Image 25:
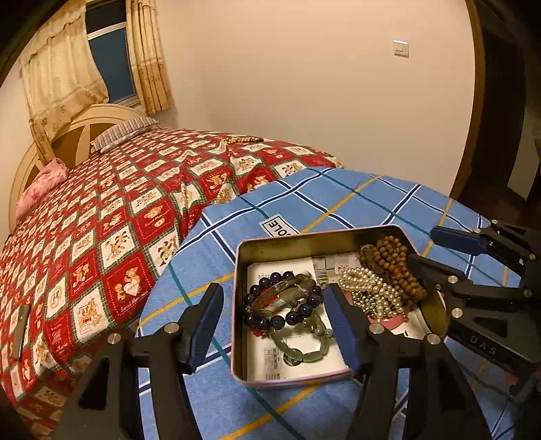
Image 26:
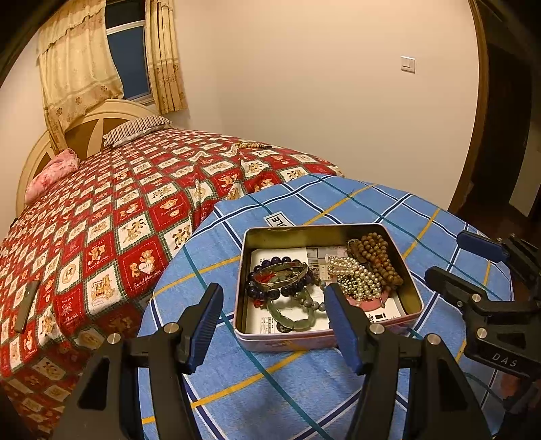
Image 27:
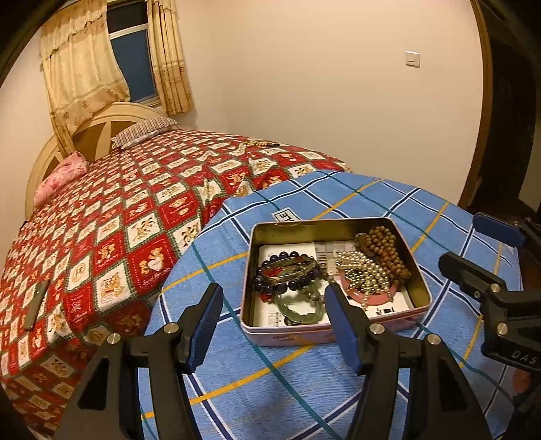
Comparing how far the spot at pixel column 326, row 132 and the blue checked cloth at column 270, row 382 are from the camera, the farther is the spot at pixel column 326, row 132.
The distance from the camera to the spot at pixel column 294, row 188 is 40.0 centimetres.
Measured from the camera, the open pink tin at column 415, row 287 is 19.3 centimetres away.
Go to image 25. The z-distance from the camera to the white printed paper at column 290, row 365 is 16.2 centimetres.
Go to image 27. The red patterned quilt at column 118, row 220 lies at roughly 40.5 centimetres from the camera.
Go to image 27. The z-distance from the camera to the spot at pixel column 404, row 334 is 17.7 centimetres.
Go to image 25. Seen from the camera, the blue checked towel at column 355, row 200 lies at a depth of 32.1 centimetres.
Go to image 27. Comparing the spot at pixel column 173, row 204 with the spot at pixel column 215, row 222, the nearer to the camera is the spot at pixel column 215, row 222.
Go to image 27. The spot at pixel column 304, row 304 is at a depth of 22.8 centimetres.
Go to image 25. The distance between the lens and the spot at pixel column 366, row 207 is 30.8 centimetres.
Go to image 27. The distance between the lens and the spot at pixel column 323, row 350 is 18.4 centimetres.
